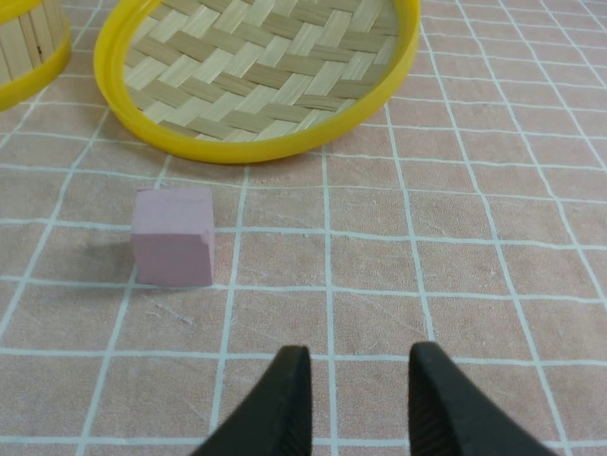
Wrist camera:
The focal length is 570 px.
estimated 3D distance, pixel column 393, row 181 to pixel column 549, row 89: 8 inches
range to pixel column 144, row 175: 14 inches
depth to pixel column 393, row 181: 14 inches
straight-line distance pixel column 599, row 64 to pixel column 119, row 411: 19 inches
distance camera to pixel column 119, row 411: 9 inches
